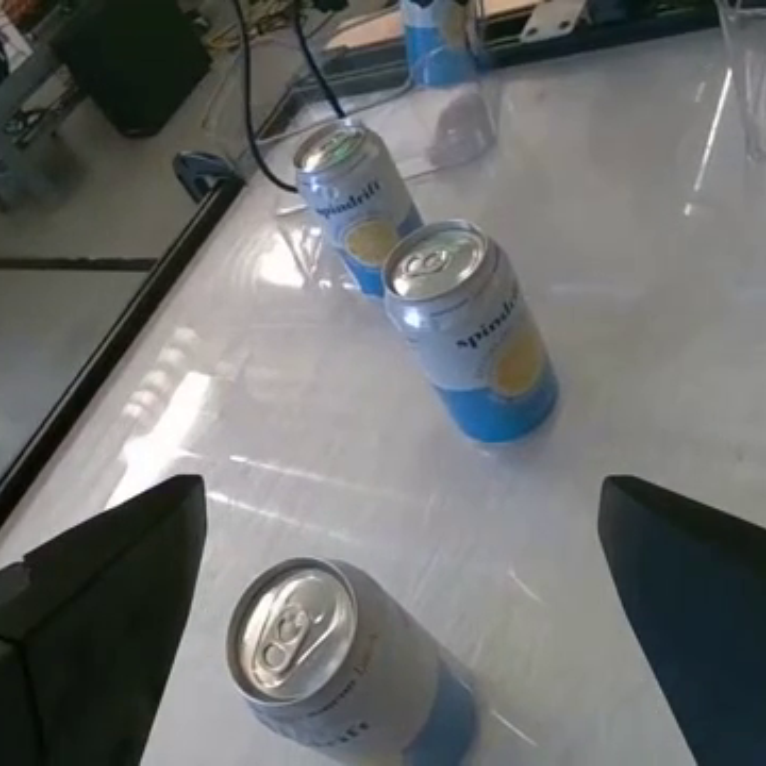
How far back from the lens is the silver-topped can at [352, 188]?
It's about 44.8 centimetres away.

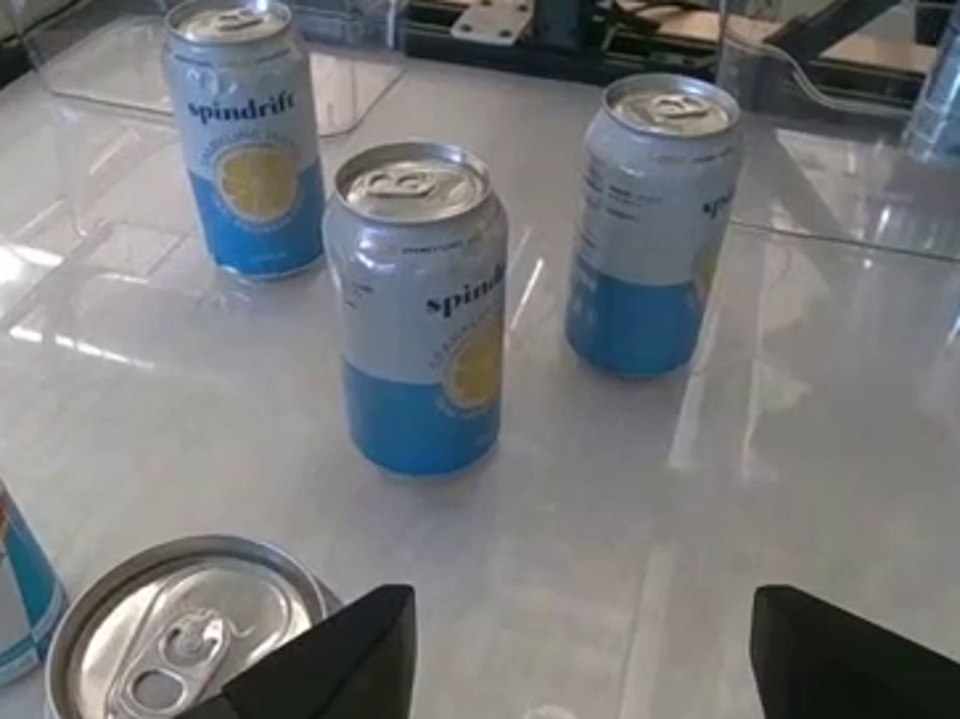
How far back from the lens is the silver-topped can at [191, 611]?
It's about 17.9 centimetres away.

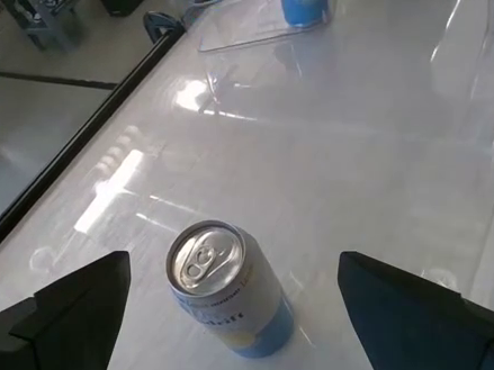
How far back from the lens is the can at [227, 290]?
It's about 21.3 centimetres away.

